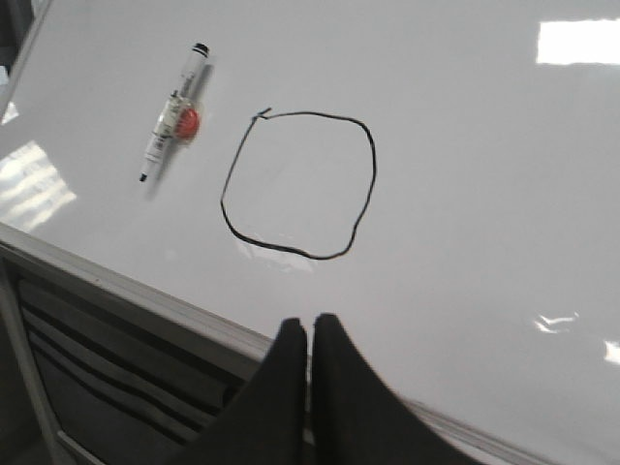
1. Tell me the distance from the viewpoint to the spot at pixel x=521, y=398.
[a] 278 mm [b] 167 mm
a
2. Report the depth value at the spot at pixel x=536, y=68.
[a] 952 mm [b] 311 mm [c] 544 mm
b
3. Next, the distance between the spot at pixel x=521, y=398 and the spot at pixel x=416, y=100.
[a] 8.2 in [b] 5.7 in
a
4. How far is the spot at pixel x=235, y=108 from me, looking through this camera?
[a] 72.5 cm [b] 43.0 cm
b
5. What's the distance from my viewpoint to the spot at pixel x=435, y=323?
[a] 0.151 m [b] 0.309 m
b
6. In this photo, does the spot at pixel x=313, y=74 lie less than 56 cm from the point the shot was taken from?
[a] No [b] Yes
b
